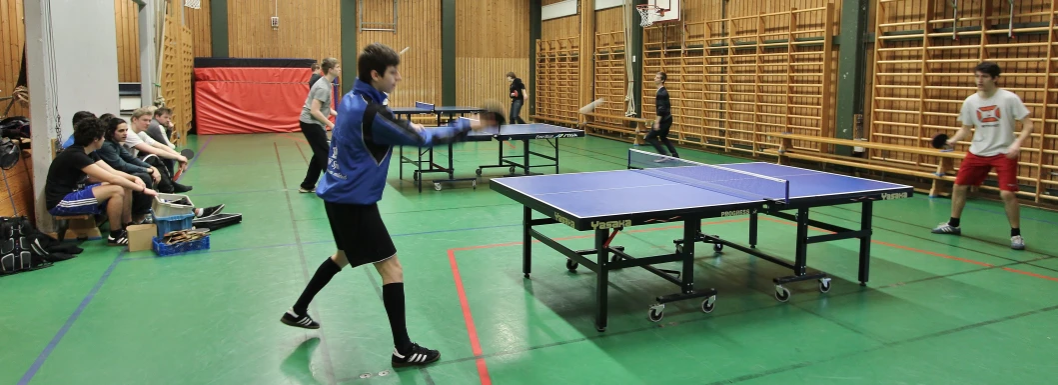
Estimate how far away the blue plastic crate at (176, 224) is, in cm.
644.5
